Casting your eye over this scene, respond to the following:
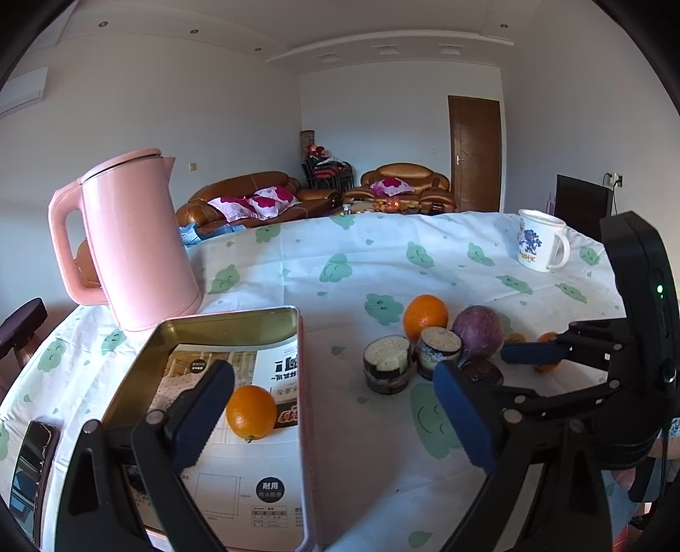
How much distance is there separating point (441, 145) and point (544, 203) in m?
1.950

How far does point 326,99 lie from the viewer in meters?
3.664

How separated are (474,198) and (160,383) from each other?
14.946ft

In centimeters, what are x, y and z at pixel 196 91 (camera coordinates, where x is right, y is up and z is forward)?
(-156.6, 228.8, 200.4)

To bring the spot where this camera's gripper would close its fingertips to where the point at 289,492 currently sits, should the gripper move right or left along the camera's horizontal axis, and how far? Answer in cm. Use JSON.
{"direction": "left", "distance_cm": 2.6}

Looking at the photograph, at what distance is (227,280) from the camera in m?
0.389

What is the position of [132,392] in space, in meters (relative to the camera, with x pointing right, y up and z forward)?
(-0.163, -0.083, 0.153)

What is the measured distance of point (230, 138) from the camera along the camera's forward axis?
2701 millimetres

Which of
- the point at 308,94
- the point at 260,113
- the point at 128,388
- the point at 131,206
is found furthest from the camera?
the point at 308,94

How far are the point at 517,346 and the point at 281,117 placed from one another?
4512 millimetres

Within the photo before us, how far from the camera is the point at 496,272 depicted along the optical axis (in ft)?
1.188

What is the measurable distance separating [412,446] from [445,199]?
347.5 cm

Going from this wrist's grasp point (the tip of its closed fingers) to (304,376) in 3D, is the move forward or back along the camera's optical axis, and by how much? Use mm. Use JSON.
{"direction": "forward", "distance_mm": 35}

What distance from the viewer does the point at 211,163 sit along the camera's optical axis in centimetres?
255.8

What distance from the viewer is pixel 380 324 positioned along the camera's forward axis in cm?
27.1

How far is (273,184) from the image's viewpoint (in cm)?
318.2

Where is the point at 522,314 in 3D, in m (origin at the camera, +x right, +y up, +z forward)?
(0.233, -0.029, 0.257)

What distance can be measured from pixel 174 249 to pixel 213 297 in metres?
0.095

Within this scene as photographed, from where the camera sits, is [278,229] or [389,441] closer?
[389,441]

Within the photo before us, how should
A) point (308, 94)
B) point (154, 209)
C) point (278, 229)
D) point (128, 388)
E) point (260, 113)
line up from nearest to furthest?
point (128, 388) → point (154, 209) → point (278, 229) → point (260, 113) → point (308, 94)

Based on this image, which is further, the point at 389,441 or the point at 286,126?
the point at 286,126

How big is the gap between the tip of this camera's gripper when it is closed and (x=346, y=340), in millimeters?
125

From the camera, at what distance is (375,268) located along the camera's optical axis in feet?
1.275

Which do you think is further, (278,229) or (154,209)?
(278,229)

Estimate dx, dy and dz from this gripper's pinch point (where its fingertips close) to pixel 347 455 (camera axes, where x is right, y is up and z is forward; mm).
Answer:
(10, -75, 17)

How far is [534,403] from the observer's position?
97mm

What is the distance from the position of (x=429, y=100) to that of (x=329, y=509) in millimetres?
4643
